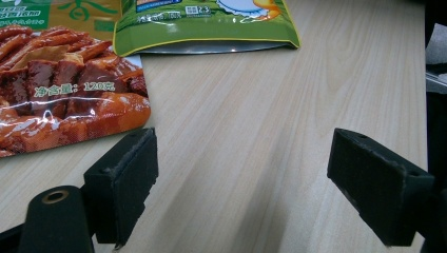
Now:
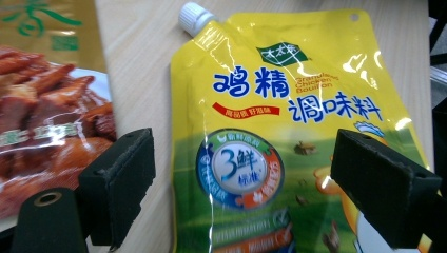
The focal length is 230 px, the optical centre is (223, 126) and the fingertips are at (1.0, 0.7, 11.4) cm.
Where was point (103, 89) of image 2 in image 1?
[135, 59]
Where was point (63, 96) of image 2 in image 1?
[104, 63]
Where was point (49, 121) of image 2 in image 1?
[94, 79]
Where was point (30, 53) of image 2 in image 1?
[79, 31]
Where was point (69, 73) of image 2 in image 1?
[108, 47]
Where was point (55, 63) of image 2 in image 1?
[97, 39]
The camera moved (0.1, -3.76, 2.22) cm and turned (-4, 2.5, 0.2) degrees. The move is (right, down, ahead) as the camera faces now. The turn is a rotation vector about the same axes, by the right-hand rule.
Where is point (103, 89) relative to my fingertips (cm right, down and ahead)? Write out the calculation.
In image 1: (135, 59)
Lens distortion: small
With the camera's turn undone = (135, 59) rotated by (4, -2.5, -0.2) degrees = (121, 40)
Disparity in y = 40 - 89 = -49 px
Pixels from centre = 40 - 126 = -86 px
Depth = (focal length * move down - pixels from centre * move ahead) / disparity = (230 * (-3.76) - (-86) * 2.22) / (-49) = (-864.8 - (-190.92)) / (-49) = -673.88 / (-49) = 13.8 cm
Right of the camera = (x - centre x) * depth / focal length = (103 - 223) * 13.8 / 230 = -7.2 cm
Down from the camera = (y - centre y) * depth / focal length = (89 - 126) * 13.8 / 230 = -2.2 cm
Offset = (right, down, depth) - fingertips = (-7.2, -2.2, 13.8) - (1.0, 0.7, 11.4) = (-8.2, -2.9, 2.4) cm
Would closing now pinch that exact spot? no
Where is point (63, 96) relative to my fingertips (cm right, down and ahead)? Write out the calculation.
In image 1: (104, 63)
Lens distortion: small
With the camera's turn undone = (104, 63) rotated by (4, -2.5, -0.2) degrees = (88, 44)
Disparity in y = 44 - 96 = -52 px
Pixels from centre = 44 - 126 = -82 px
Depth = (focal length * move down - pixels from centre * move ahead) / disparity = (230 * (-3.76) - (-82) * 2.22) / (-52) = (-864.8 - (-182.04)) / (-52) = -682.76 / (-52) = 13.1 cm
Right of the camera = (x - centre x) * depth / focal length = (63 - 223) * 13.1 / 230 = -9.1 cm
Down from the camera = (y - centre y) * depth / focal length = (96 - 126) * 13.1 / 230 = -1.7 cm
Offset = (right, down, depth) - fingertips = (-9.1, -1.7, 13.1) - (1.0, 0.7, 11.4) = (-10.1, -2.4, 1.7) cm
Would closing now pinch that exact spot? no
